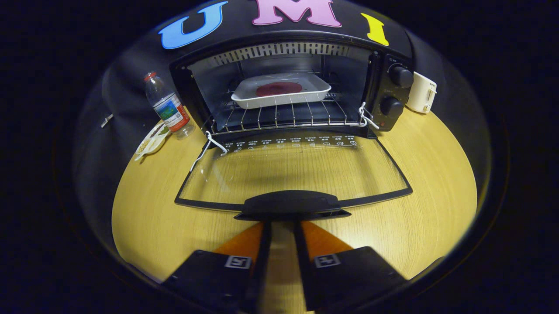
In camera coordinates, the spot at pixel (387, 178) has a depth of 16.9 centimeters.
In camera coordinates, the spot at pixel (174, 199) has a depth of 16.6 centimeters.
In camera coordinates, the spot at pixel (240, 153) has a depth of 21.7 centimeters.
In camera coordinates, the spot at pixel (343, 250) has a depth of 7.1 centimeters.
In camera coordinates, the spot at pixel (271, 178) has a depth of 18.6 centimeters.
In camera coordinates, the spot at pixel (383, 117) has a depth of 18.6 centimeters.
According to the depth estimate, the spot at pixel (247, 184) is 18.1 centimeters from the camera.
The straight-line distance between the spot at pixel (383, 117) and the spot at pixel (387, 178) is 11.8 centimeters.
